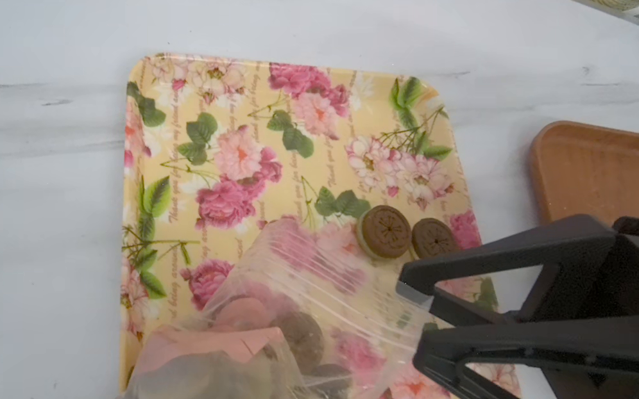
Of the two, point [190, 213] and point [562, 158], which one is farther back?
Point [562, 158], by depth.

In this picture, how far from the camera is point [109, 10], in cm?
It's about 28.1 centimetres away.

how much deeper in the frame is point [122, 104] than point [551, 255]
Report lengths in cm.
Around 7.1 centimetres, I think.

What distance is point [484, 132] from the camera at, in cm?
It's about 35.3 centimetres away.

How far away from the viewer does point [103, 228] sit, in cm?
Approximately 21.6 centimetres.

